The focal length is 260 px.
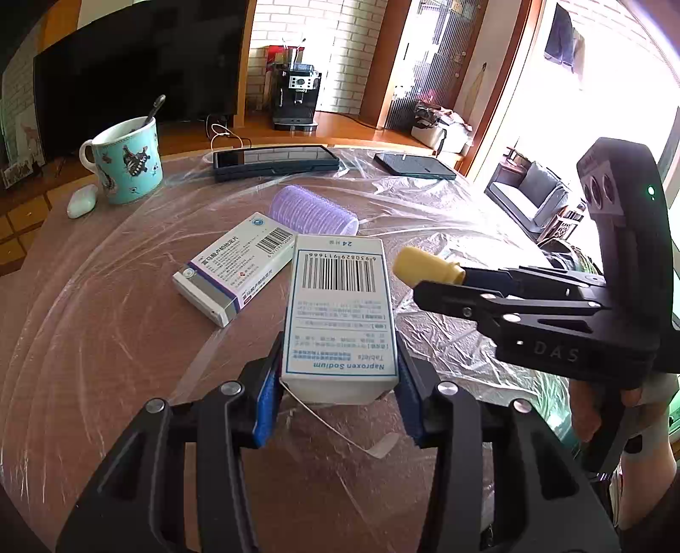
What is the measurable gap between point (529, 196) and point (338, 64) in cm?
203.8

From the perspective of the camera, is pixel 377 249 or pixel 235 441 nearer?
pixel 235 441

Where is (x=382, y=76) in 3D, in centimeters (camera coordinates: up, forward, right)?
(124.2, 125.0, 27.8)

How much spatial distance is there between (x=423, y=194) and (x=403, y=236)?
0.378ft

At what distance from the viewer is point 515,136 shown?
2.14m

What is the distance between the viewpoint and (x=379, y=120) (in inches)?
55.53

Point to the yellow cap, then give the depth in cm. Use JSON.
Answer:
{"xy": [427, 266], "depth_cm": 16.1}

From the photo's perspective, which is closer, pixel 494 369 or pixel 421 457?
pixel 421 457

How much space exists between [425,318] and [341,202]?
0.15 meters

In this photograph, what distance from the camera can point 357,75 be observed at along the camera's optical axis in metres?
1.36

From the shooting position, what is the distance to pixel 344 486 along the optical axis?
0.11m

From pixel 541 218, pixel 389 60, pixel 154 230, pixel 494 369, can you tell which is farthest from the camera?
pixel 541 218

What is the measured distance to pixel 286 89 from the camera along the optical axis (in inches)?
38.93

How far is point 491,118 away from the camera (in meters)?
1.18

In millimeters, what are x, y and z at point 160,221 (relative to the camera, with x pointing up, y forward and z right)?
(54, 205, -170)

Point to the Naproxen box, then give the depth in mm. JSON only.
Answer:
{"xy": [340, 315], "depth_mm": 104}

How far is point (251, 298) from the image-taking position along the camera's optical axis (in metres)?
0.17

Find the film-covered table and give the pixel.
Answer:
(106, 340)

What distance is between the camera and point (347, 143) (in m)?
1.21

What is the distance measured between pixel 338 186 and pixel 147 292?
0.23 metres
